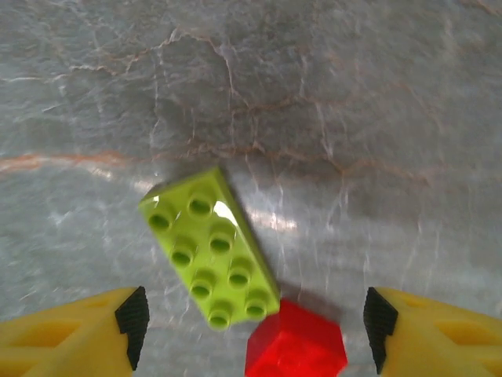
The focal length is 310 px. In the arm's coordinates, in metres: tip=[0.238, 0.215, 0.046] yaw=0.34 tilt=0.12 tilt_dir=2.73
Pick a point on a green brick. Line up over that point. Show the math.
Green brick: at (194, 216)
Going straight down, the gripper lands at: (261, 251)
Offset right in the picture ≈ -0.022 m
Offset up in the picture ≈ 0.018 m
Picture right, in the arm's axes = (cos(yaw), sin(yaw)) = (cos(0.34), sin(0.34)) = (0.943, 0.333)
Picture up, in the arm's axes = (-sin(yaw), cos(yaw)) = (-0.333, 0.943)
Move = offset right × picture right + offset up × picture up = -0.022 × (0.943, 0.333) + 0.018 × (-0.333, 0.943) = (-0.027, 0.010) m
New position = tip + move = (0.238, 0.215) + (-0.027, 0.010) = (0.211, 0.225) m
Length of the move = √((-0.027)² + 0.010²) = 0.029 m
Lined up before moving (within 0.02 m)? 0.029 ≥ 0.02, so no
